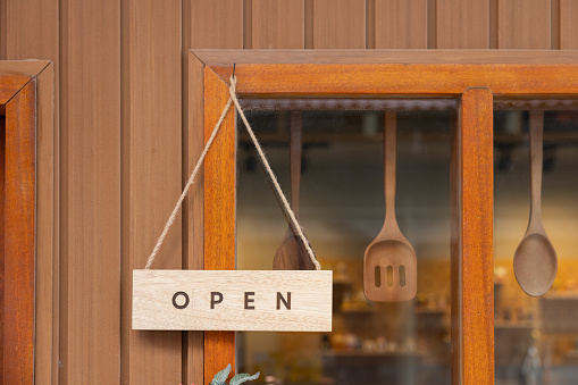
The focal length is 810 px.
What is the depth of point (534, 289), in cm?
114.0
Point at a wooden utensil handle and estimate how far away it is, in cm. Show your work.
Position in the image: (536, 164)
Edges: (535, 223), (536, 110)
Size in the image = √((536 − 535)² + (223 − 110)²) = 113 px
Real size ≈ 15.7 cm
Depth = focal length × real size / size in the image = 810 × 15.7 / 113 = 112.5 cm
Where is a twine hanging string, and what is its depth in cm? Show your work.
Position in the image: (265, 164)
Edges: (231, 77), (317, 268)
Size in the image = √((317 − 231)² + (268 − 77)²) = 209 px
Real size ≈ 28.2 cm
Depth = focal length × real size / size in the image = 810 × 28.2 / 209 = 109.3 cm
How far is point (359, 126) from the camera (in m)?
1.123
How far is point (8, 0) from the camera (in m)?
1.119
